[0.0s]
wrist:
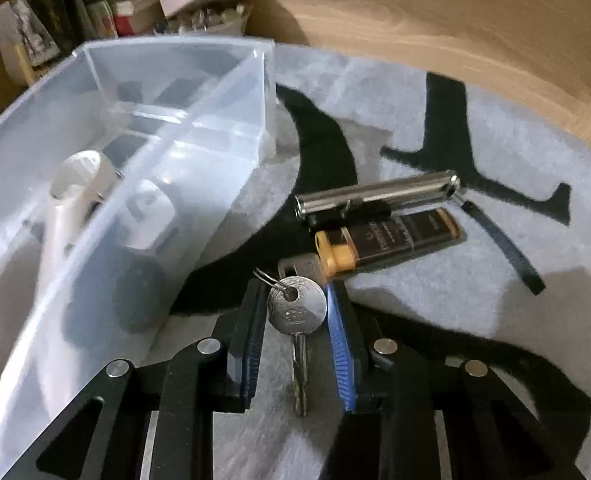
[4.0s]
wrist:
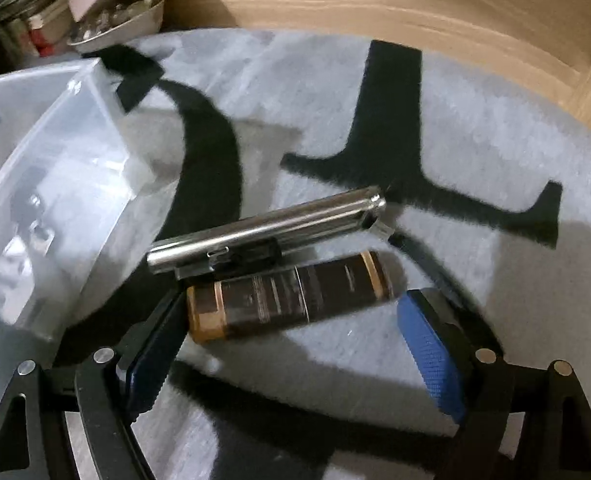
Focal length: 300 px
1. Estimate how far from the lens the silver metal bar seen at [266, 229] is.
4.8 inches
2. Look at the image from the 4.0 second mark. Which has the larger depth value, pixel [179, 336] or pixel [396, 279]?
pixel [396, 279]
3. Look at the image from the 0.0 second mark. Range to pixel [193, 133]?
4.0 inches
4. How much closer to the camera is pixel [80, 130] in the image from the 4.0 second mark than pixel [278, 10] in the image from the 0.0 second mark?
7.1 inches
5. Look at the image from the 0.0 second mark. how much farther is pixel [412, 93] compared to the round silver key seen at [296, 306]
4.1 inches
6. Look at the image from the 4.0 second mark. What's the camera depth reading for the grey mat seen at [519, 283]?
4.6 inches
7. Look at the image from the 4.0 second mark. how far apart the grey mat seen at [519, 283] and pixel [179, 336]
6.0 inches
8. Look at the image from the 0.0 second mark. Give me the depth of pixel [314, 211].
6.0 inches
